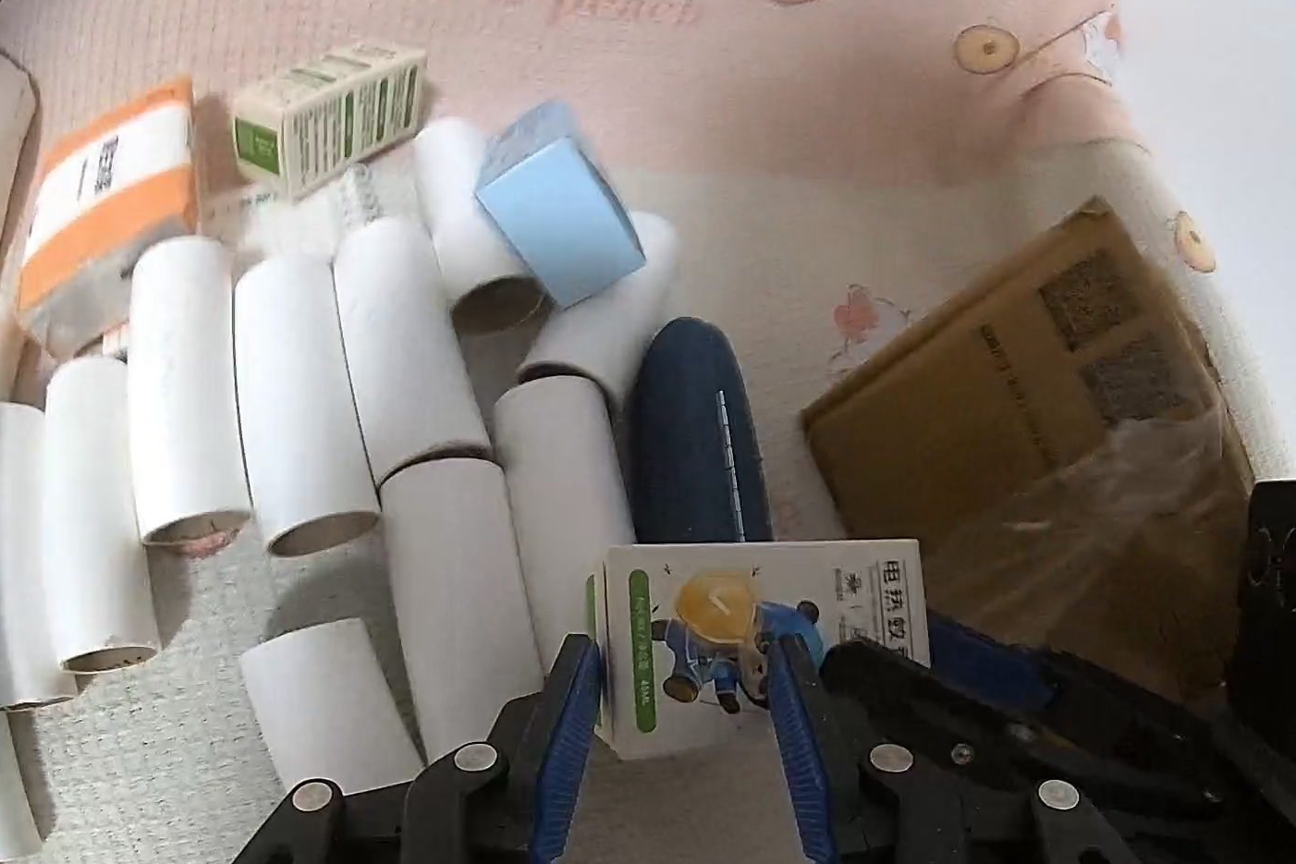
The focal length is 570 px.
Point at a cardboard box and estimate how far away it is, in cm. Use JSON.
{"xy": [693, 618], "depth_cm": 12.3}
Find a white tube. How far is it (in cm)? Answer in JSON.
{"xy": [313, 493], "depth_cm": 13.7}
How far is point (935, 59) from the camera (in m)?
0.35
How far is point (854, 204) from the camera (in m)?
0.41
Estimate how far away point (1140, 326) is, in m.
0.14
